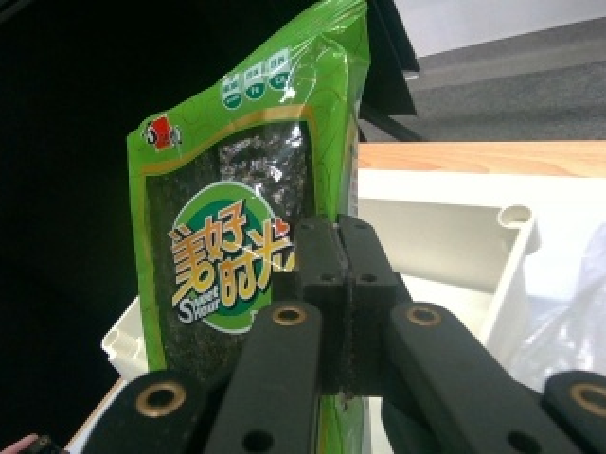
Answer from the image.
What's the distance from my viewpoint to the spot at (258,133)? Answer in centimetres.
13.5 centimetres.
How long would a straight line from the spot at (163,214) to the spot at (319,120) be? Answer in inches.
3.1 inches.
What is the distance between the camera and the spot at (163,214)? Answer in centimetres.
16.5 centimetres.
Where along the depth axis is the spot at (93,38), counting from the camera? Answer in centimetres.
102.6 centimetres.
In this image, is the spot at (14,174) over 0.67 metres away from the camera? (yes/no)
Yes.
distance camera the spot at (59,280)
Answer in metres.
1.031 metres.
